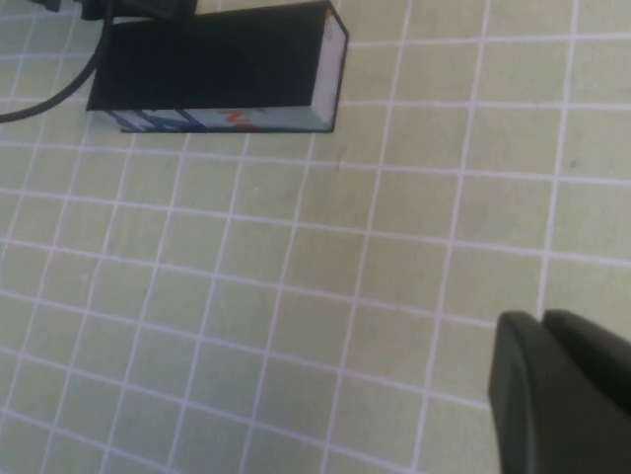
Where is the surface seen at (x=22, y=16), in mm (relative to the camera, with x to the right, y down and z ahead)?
(-254, -203, 525)

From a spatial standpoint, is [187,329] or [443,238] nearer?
[443,238]

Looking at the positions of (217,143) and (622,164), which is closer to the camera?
(622,164)

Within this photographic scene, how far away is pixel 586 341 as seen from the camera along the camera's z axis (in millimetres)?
101

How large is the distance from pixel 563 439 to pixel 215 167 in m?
0.352

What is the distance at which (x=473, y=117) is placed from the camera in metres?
0.340

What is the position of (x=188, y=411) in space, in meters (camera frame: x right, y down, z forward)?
(-0.076, 0.098, 0.364)

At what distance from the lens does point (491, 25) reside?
0.350 m

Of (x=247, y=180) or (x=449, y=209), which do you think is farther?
(x=247, y=180)

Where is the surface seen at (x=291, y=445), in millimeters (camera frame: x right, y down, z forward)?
(-12, 109, 334)

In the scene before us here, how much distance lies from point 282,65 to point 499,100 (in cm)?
12.6

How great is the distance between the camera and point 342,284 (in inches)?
13.63

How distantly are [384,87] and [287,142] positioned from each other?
69 mm

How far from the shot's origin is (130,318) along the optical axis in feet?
1.306

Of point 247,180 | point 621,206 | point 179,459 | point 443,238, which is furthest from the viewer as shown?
point 247,180

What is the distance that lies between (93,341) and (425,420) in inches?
9.00

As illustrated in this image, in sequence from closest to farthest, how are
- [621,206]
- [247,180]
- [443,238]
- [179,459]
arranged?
[621,206], [443,238], [179,459], [247,180]

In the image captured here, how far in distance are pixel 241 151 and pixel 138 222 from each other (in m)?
0.088

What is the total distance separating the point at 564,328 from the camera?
0.107 metres

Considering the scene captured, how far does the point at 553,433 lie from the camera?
7.4 cm

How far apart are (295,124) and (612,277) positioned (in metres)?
0.197

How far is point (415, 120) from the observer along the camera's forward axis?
0.354 metres

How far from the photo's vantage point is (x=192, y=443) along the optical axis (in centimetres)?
35.8
